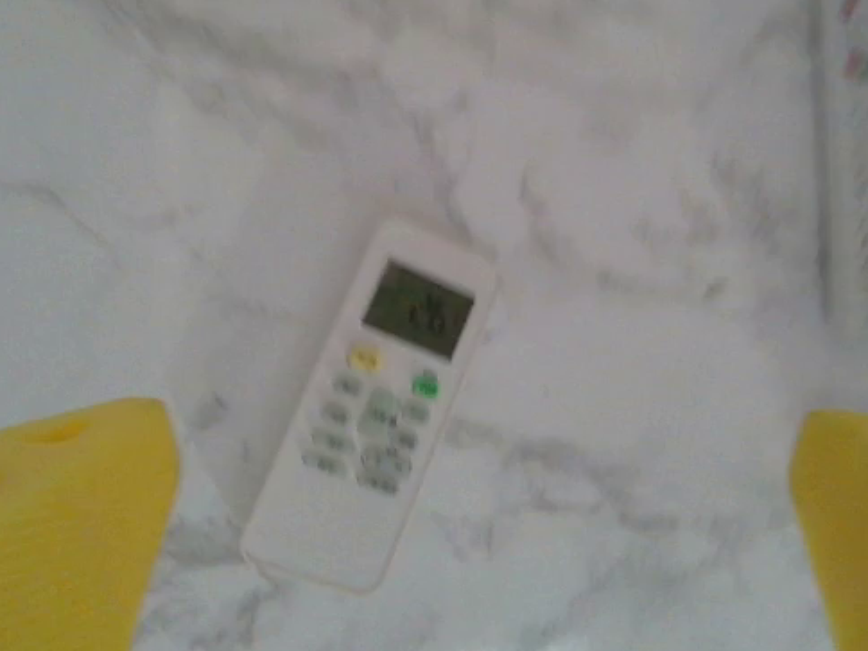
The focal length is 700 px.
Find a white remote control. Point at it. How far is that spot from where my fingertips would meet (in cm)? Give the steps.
Where the fingertips would meet: at (485, 441), depth ≈ 9.5 cm
White remote control: at (339, 494), depth ≈ 26.0 cm
Ahead = object depth - fingertip depth = 26.0 - 9.5 = 16.5 cm
Right of the fingertips ≈ -5.2 cm
Down from the fingertips ≈ 7.1 cm
Total distance = √(ahead² + right² + down²) = √(16.5² + (-5.2)² + 7.1²) = 18.7 cm
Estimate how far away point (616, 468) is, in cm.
30.4
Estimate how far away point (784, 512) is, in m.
0.331
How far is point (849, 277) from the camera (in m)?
0.335
